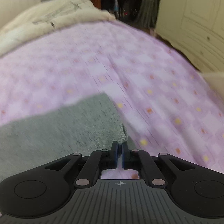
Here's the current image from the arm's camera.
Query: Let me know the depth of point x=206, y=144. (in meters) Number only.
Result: 0.186
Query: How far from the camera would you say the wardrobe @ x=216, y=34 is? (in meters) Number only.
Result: 0.807
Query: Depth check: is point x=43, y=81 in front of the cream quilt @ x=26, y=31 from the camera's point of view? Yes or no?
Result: yes
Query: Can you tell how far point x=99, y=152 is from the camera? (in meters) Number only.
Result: 0.096
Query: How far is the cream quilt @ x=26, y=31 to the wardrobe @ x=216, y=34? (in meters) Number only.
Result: 1.614
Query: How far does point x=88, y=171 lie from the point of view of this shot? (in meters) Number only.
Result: 0.065
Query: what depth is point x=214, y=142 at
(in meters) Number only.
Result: 0.186
